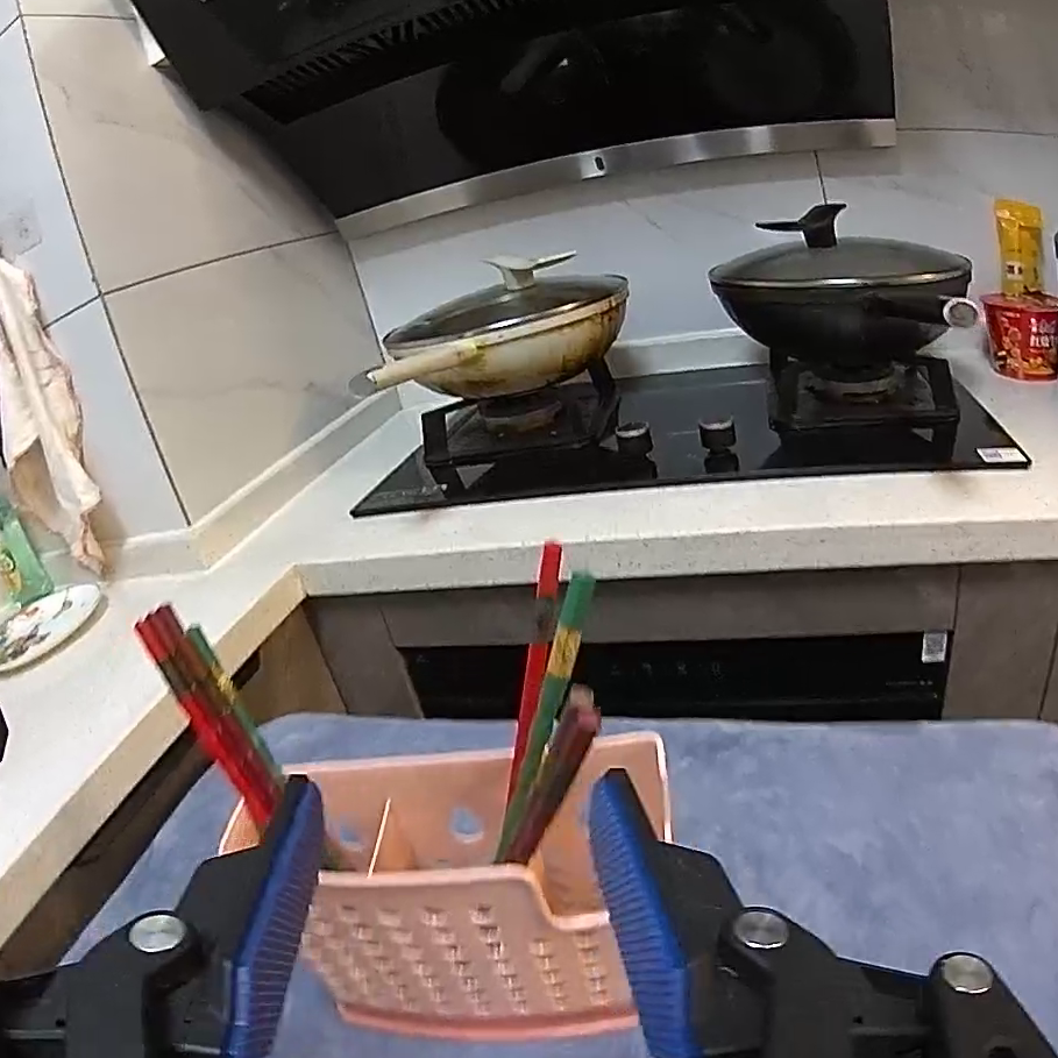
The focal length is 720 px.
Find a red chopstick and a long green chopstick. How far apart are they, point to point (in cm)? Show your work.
Red chopstick: pixel (552, 551), depth ≈ 27.6 cm
Long green chopstick: pixel (565, 645), depth ≈ 25.4 cm
Offset across the image ≈ 3.5 cm
Depth offset = 27.6 - 25.4 = 2.2 cm
Straight-line distance = sqrt(offset across the image^2 + depth offset^2) = sqrt(3.5^2 + 2.2^2) = 4.1 cm
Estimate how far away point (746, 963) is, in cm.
7.4
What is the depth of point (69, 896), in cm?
49.8
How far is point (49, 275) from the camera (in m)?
0.691
